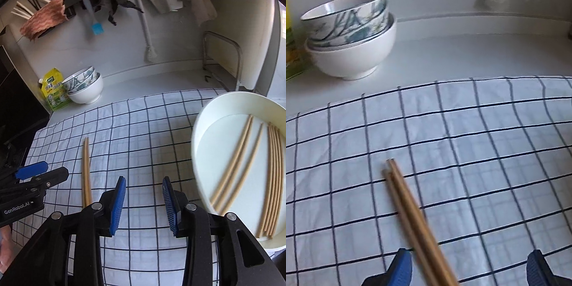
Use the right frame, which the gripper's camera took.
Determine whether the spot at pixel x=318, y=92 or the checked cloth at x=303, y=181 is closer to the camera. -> checked cloth at x=303, y=181
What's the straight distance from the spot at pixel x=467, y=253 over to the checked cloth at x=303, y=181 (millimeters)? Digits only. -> 199
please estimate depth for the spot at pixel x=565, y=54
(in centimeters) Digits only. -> 43.9
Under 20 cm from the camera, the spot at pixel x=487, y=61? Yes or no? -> No.
